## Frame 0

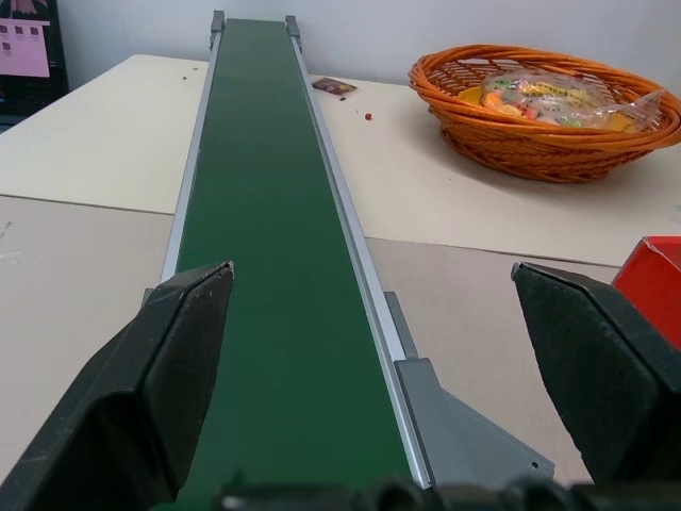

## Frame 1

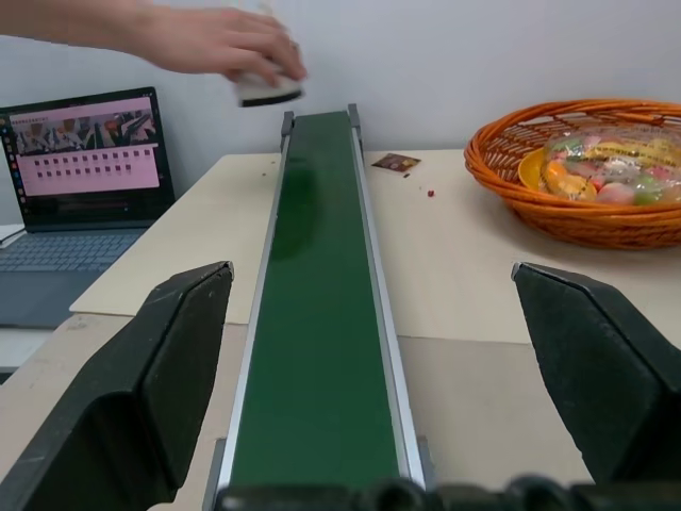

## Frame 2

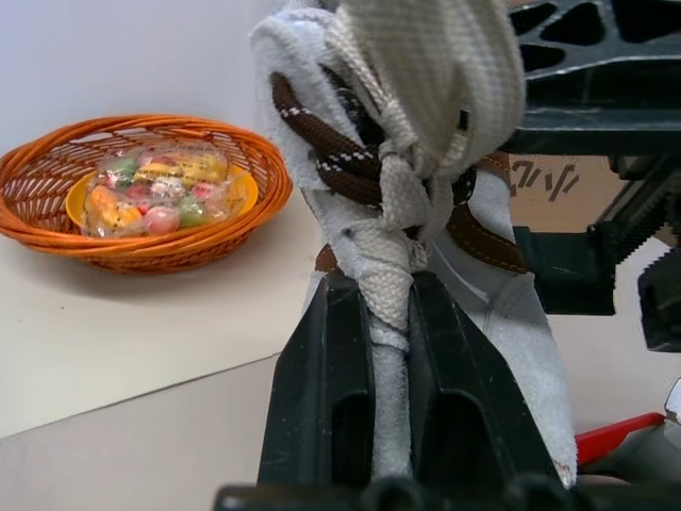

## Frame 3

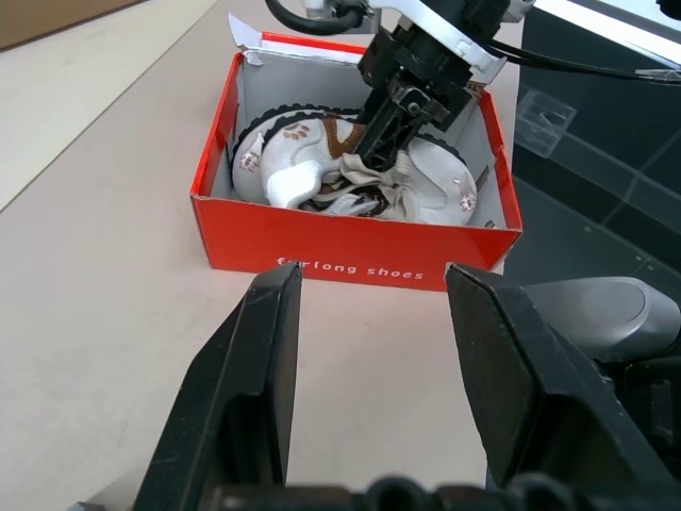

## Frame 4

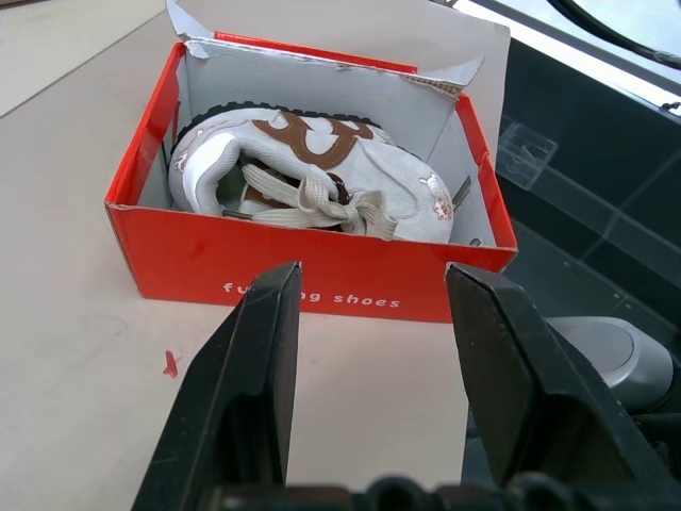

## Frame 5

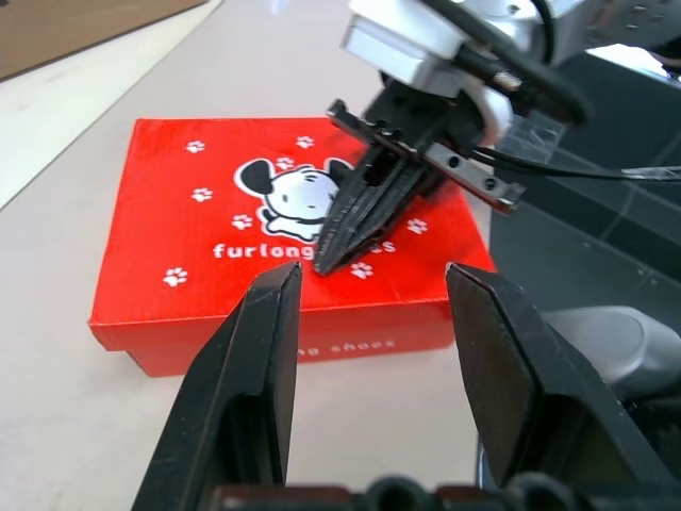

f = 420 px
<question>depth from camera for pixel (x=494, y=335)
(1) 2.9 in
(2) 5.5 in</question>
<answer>(1) 2.9 in</answer>
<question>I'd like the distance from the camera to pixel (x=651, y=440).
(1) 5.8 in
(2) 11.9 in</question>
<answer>(2) 11.9 in</answer>
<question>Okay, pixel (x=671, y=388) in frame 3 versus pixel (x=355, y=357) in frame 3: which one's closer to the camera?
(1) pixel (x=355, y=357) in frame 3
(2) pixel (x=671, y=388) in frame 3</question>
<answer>(1) pixel (x=355, y=357) in frame 3</answer>
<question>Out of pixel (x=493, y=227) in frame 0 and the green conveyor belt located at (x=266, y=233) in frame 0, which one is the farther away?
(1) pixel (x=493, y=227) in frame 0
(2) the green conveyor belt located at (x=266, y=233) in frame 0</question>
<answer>(1) pixel (x=493, y=227) in frame 0</answer>
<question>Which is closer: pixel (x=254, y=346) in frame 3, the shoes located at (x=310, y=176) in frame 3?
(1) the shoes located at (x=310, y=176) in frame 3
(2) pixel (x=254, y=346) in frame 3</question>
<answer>(2) pixel (x=254, y=346) in frame 3</answer>
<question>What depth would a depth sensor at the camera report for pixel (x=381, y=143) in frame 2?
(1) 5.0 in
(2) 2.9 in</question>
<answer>(2) 2.9 in</answer>
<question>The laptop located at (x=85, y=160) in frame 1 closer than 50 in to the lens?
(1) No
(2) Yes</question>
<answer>(2) Yes</answer>
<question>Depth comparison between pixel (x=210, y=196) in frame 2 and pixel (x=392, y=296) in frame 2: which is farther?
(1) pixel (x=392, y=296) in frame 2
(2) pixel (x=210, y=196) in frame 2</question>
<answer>(2) pixel (x=210, y=196) in frame 2</answer>
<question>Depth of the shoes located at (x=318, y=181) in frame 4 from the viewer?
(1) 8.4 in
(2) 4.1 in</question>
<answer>(1) 8.4 in</answer>
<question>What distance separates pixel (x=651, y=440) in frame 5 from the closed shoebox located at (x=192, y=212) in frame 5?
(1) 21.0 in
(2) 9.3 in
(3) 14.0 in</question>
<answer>(3) 14.0 in</answer>
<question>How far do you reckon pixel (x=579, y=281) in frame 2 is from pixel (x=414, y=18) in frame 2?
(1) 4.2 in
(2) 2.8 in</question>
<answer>(1) 4.2 in</answer>
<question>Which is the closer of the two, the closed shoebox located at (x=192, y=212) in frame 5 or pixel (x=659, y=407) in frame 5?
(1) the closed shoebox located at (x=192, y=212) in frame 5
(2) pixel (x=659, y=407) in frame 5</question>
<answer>(1) the closed shoebox located at (x=192, y=212) in frame 5</answer>
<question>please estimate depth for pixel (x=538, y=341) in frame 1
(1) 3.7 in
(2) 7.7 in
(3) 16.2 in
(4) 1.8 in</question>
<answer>(1) 3.7 in</answer>
